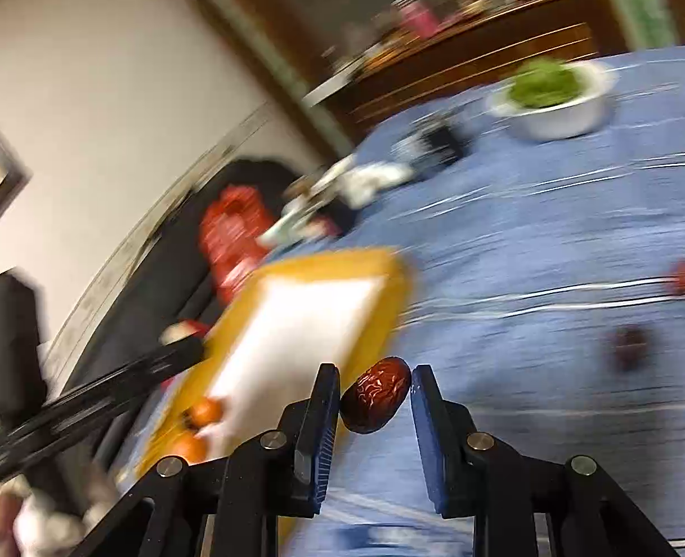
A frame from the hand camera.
### Looking at this photo, is the spot at 460,178 or the spot at 544,489 farther from where the picture was taken?
A) the spot at 544,489
B) the spot at 460,178
B

### Checking: how far is the spot at 459,56 from my camera right now?
A) 130.0cm
B) 61.7cm
C) 42.5cm
D) 89.6cm
D

### What's the camera depth reading for the spot at 250,46?
A) 246.0cm
B) 138.3cm
B

### Quick one: depth of the spot at 465,525?
A) 63.0cm
B) 29.4cm
C) 13.7cm
C

